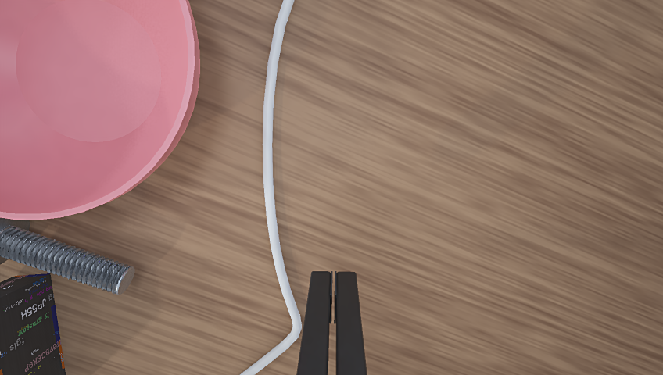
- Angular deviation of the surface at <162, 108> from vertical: 52°
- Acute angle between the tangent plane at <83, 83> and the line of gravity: 90°
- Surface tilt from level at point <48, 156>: 43°
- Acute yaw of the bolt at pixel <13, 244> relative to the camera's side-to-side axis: 22°
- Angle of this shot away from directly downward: 7°
